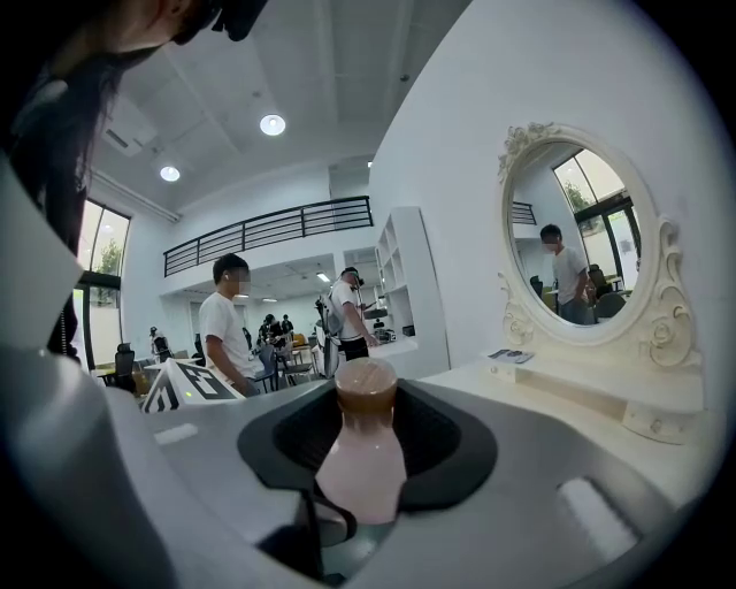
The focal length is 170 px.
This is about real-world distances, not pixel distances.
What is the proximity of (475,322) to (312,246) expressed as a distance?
3386 mm

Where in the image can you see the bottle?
(362, 465)

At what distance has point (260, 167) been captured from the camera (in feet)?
11.318

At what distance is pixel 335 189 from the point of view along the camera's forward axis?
155.02 inches

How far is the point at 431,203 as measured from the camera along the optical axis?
3.703ft

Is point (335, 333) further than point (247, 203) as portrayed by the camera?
No

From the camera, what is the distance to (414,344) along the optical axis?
4.509 ft

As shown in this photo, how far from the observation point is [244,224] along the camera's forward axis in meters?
3.583

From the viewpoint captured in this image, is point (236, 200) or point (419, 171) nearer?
point (419, 171)

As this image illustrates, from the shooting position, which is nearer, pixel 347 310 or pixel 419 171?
pixel 419 171

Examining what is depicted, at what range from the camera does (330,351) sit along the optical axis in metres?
1.700

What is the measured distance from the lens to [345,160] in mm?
3813

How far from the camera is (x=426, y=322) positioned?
1.270 meters

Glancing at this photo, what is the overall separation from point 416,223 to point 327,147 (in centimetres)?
385.6

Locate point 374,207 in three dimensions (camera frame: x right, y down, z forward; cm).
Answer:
(11.4, -171.3, 328.6)

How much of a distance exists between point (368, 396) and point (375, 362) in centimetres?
2.1

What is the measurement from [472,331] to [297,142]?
194.24 inches

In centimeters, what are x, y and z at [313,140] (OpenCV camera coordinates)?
(-129.1, -355.4, 319.8)
